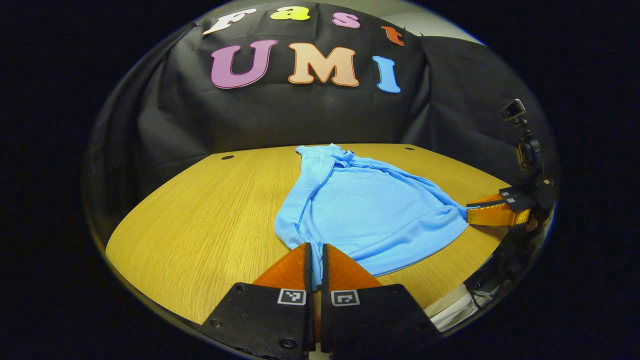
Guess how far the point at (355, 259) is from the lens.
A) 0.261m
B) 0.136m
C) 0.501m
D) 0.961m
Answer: B)
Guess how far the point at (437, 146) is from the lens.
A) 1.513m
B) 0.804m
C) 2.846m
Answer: B)
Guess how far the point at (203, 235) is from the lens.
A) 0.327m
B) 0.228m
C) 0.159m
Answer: C)
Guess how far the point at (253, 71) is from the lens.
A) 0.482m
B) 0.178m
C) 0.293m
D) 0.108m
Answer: A)
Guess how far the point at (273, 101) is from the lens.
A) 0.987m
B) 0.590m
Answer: B)
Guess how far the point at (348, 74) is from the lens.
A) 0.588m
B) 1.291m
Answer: A)
